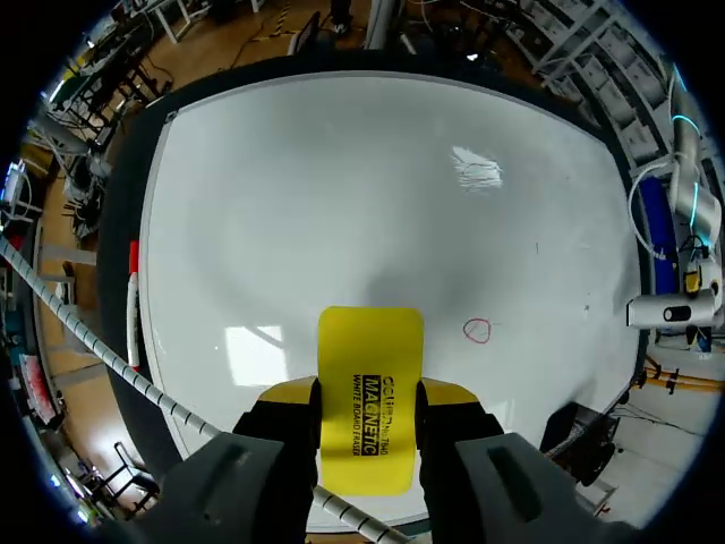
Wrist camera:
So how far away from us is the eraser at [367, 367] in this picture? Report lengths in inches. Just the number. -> 3.8
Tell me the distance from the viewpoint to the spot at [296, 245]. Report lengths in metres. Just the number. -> 0.196
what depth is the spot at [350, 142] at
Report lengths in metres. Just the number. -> 0.208
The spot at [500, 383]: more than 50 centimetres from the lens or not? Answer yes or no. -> no
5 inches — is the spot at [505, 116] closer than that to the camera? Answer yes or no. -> no
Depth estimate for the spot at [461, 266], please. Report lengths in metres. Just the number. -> 0.212
